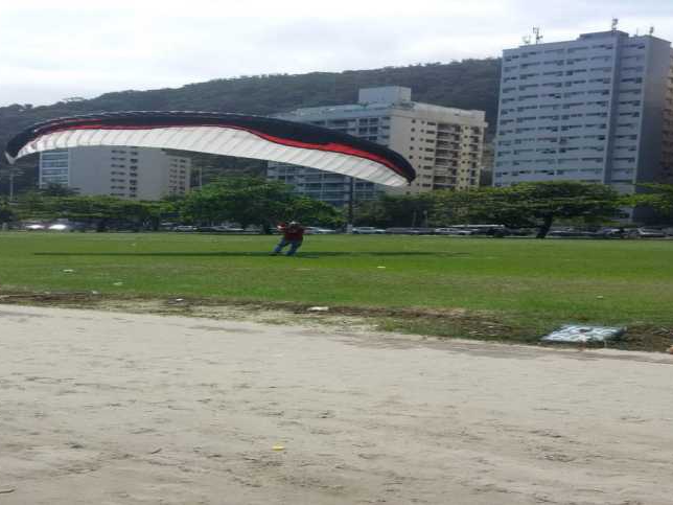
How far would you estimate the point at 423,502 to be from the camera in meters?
4.13

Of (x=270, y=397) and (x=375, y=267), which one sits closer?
(x=270, y=397)

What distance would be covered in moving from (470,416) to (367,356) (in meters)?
2.80

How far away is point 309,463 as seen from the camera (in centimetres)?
470

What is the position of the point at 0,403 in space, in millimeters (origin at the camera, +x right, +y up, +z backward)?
(-2514, -1126, -5998)

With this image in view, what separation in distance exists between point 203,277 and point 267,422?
537 inches

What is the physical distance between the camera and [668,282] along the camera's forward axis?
60.4ft

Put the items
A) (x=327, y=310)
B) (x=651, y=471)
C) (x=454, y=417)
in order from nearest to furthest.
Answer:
1. (x=651, y=471)
2. (x=454, y=417)
3. (x=327, y=310)

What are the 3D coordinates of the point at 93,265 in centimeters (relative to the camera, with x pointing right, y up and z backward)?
(-718, -37, -2368)

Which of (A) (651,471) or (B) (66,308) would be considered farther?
(B) (66,308)

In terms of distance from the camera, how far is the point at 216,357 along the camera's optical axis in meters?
8.24

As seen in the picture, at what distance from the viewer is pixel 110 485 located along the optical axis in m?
4.32

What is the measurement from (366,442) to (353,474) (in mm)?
568

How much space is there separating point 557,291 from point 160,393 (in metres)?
11.1

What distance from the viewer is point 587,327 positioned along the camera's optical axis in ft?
33.5

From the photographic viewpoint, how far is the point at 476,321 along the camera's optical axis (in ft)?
36.6

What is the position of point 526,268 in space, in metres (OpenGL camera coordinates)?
(5.73, -0.47, -24.15)

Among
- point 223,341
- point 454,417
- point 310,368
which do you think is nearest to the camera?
point 454,417

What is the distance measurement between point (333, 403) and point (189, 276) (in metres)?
13.6

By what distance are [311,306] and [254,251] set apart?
22.6m

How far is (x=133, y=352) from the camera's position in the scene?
8391 mm

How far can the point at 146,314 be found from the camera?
12.2 meters
